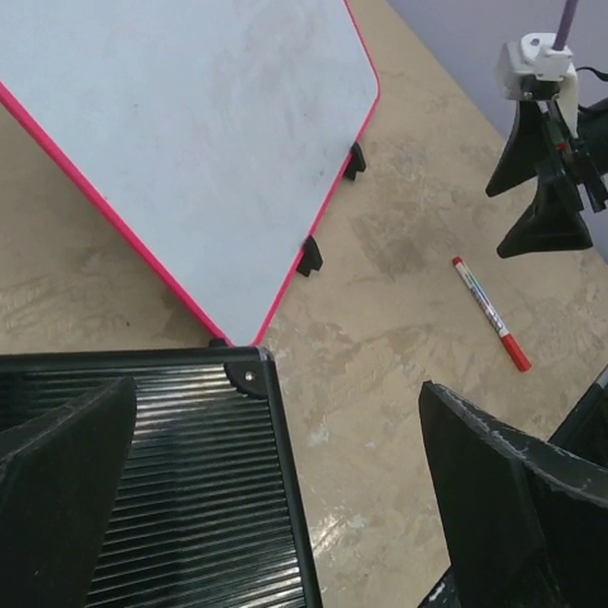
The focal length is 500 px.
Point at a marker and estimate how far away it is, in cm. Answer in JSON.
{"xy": [464, 271], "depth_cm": 54.9}
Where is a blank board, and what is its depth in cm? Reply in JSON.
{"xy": [204, 119], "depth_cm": 34.3}
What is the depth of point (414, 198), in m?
0.58
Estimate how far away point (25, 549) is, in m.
0.09
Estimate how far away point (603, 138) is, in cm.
37.9
